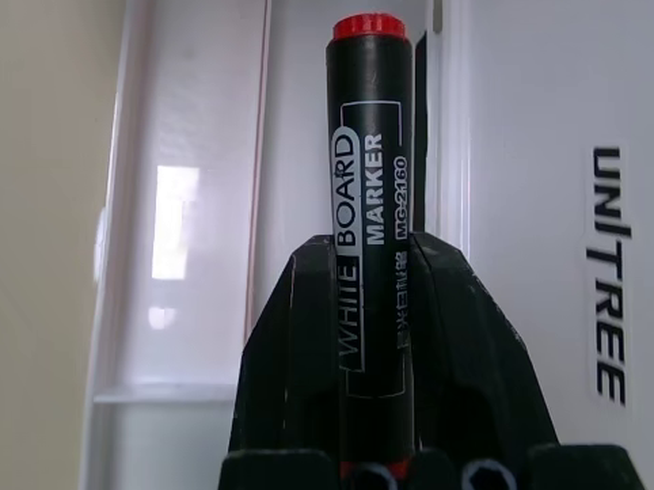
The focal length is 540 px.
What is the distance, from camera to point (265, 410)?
7.8 cm

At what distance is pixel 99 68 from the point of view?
0.151 meters

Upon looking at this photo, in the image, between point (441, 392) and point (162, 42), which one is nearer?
point (441, 392)

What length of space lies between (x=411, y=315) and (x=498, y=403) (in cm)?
3.0

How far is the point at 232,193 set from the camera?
151mm

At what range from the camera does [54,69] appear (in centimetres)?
14.8

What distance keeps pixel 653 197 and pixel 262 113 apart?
0.100 metres

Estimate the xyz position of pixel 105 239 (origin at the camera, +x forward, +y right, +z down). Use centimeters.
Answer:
(14.6, -6.1, -0.2)

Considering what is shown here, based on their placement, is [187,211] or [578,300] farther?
[187,211]

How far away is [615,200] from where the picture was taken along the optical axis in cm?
11.0

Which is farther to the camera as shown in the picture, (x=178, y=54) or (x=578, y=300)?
(x=178, y=54)

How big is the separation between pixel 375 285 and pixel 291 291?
0.061 feet

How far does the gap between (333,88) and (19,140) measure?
0.306 ft

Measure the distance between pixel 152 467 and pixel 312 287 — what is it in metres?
0.081

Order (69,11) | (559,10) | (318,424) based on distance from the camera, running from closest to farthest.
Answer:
(318,424) → (559,10) → (69,11)

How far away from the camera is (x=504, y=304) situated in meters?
0.136

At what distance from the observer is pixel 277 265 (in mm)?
151

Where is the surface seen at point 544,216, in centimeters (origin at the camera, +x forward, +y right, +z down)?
(12.6, 5.2, -0.7)

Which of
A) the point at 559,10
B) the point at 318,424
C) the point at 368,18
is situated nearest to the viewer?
the point at 318,424

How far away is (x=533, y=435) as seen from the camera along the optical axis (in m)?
0.071

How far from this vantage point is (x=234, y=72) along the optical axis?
0.154m

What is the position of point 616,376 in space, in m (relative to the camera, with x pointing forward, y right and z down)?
(0.108, 0.058, 0.026)
